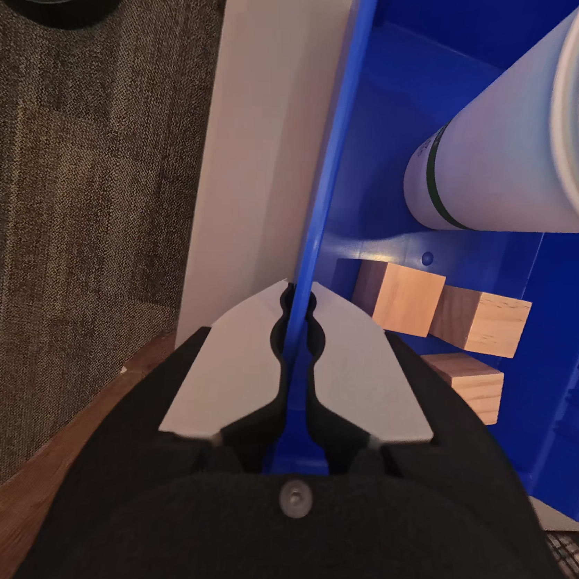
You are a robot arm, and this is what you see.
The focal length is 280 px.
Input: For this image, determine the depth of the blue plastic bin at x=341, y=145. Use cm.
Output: about 9.0 centimetres
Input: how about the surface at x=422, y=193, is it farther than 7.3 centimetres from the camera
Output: yes
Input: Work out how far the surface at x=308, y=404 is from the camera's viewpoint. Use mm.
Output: about 74 millimetres
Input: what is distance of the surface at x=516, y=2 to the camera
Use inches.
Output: about 5.8 inches
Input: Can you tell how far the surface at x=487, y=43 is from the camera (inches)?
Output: about 6.9 inches
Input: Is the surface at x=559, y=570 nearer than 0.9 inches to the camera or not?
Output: no
